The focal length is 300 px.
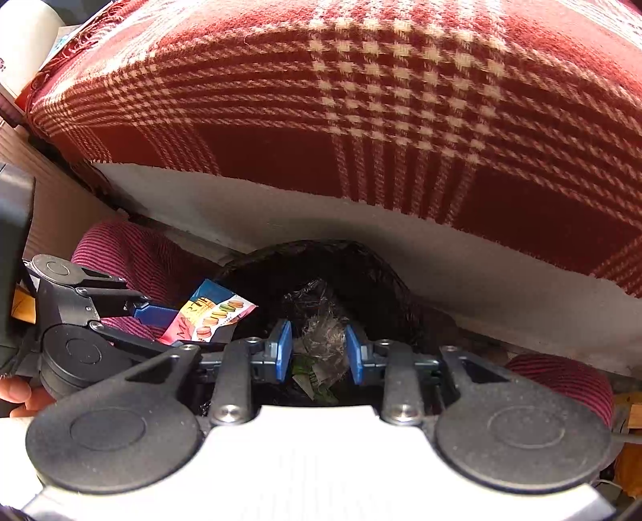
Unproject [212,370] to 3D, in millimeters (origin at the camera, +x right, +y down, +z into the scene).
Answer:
(-33, 36, 84)

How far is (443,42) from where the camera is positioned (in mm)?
89

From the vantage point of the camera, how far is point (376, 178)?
190mm

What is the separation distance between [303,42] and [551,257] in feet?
0.672

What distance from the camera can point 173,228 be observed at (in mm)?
839

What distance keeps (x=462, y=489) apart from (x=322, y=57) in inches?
6.20

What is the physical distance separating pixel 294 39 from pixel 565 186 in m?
0.153

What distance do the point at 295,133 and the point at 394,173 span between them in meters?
0.067

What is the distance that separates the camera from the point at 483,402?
0.180 ft

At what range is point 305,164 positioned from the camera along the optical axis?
206mm

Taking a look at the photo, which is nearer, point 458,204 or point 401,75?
point 401,75

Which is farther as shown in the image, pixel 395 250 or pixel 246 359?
pixel 395 250

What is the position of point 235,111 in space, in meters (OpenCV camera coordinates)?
(-0.054, -0.096, 0.176)

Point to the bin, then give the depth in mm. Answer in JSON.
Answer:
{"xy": [381, 281], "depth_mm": 337}

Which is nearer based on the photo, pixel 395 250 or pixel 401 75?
pixel 401 75

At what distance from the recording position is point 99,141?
0.928ft

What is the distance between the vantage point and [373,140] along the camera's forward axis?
158 millimetres

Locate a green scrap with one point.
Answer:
(315, 379)

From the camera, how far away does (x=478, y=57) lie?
85 mm
